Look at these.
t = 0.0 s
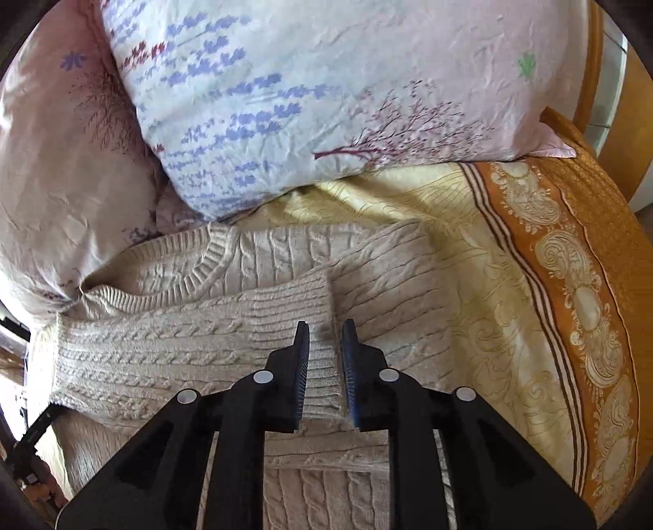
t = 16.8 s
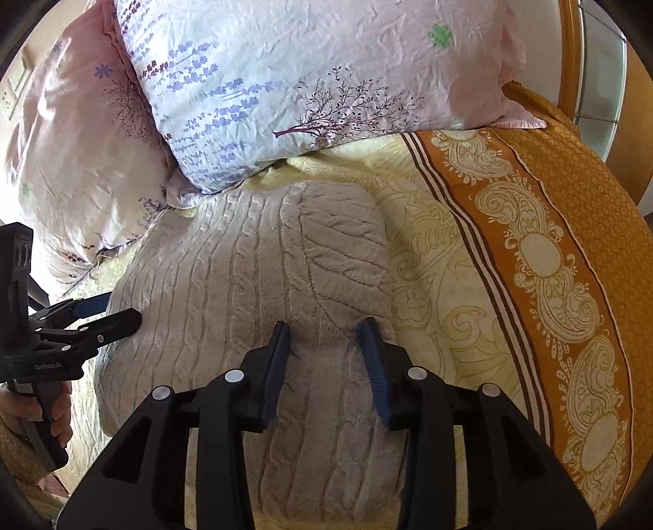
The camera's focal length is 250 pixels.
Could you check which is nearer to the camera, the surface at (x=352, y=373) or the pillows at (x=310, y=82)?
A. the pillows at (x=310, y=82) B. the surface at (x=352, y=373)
B
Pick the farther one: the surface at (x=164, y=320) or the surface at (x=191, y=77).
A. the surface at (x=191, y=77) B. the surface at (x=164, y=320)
A
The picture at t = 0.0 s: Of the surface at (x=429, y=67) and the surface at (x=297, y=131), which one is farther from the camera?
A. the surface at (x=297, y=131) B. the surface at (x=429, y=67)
A
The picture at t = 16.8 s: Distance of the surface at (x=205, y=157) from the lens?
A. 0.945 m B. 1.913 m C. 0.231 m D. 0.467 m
C
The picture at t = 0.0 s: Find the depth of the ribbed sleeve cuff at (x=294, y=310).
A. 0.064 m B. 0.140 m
B
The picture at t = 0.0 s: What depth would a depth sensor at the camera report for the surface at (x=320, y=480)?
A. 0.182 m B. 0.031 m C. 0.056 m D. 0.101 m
D
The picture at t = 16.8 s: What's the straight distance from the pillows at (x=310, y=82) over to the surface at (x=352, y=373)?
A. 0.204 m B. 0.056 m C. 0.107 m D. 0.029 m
A
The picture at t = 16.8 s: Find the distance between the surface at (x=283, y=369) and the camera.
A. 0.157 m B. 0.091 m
B
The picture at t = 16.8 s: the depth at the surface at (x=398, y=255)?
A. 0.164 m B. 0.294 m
A
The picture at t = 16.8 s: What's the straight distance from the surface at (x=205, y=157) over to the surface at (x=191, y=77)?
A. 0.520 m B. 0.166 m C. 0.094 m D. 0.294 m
C
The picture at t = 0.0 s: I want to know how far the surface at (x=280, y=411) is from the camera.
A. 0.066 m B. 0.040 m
A
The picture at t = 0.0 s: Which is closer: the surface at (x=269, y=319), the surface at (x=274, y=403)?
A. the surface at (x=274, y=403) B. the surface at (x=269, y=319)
A
